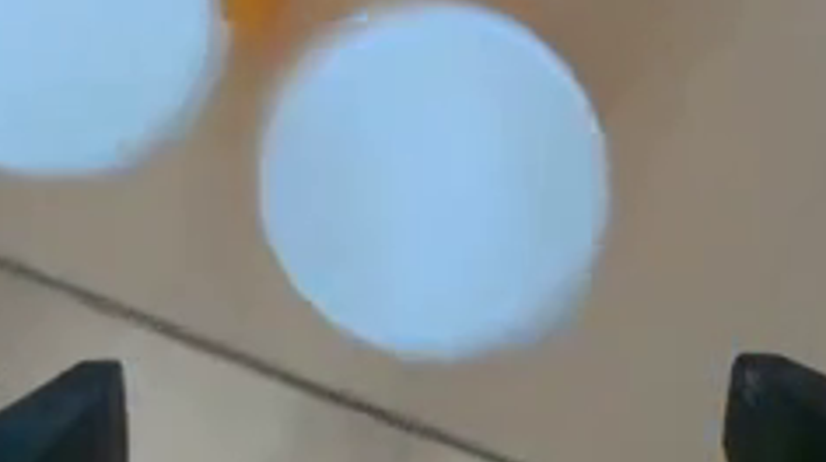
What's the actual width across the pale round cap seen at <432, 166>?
44 mm
